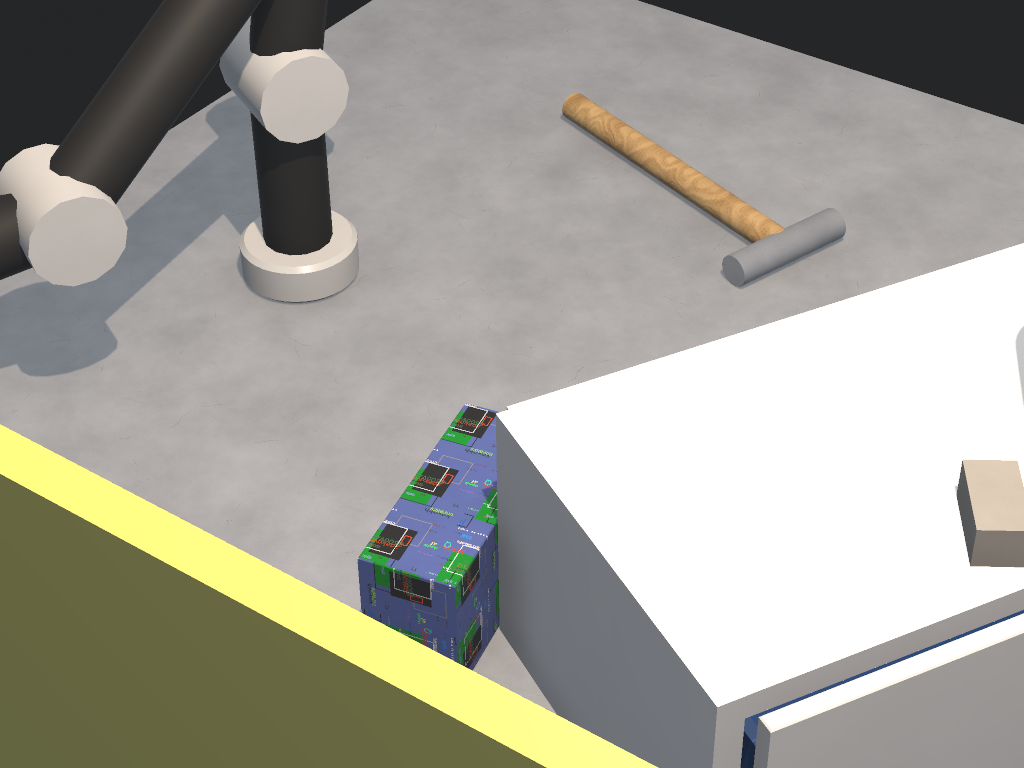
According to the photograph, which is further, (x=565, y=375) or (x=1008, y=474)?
(x=565, y=375)

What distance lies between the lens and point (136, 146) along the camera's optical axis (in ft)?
4.63

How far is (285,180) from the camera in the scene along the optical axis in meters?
1.55

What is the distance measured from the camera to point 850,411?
121.0 centimetres

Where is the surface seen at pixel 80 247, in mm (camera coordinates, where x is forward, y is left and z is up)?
(1405, 298, 94)

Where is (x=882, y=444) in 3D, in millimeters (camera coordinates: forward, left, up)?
(1186, -216, -35)

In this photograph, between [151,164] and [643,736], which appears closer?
[643,736]

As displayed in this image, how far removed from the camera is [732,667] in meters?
1.05

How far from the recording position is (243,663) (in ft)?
2.36

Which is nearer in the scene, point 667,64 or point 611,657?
point 611,657

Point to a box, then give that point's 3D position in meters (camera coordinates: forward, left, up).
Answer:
(442,547), at (1.249, 0.043, -0.100)

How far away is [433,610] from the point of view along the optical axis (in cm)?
124.3

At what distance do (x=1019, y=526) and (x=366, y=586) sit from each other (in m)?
0.40

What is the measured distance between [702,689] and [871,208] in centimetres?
75.4

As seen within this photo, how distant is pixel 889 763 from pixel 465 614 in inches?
11.12

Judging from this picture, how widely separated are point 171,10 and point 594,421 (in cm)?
45.0

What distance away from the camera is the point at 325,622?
0.69 meters

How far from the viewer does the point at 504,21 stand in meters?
1.95
